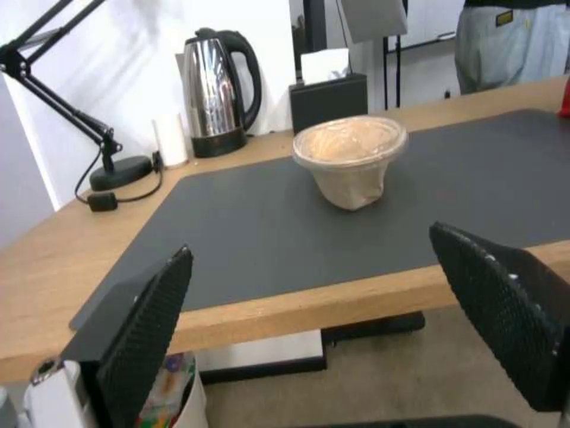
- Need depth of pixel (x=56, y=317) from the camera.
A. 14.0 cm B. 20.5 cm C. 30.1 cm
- C. 30.1 cm
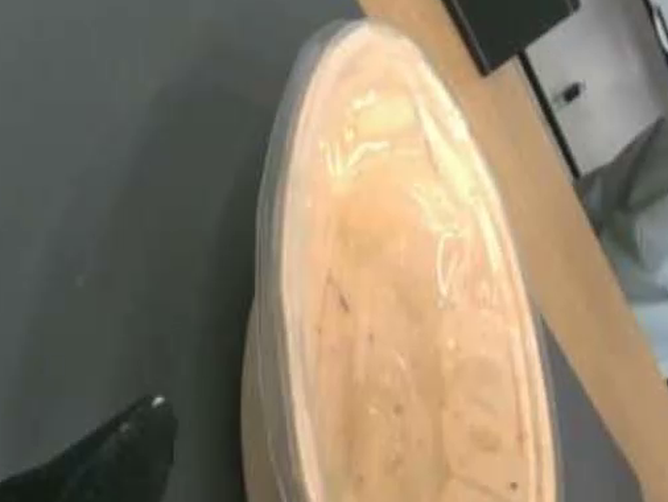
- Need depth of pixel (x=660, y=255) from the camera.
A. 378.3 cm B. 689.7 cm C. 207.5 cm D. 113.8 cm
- D. 113.8 cm
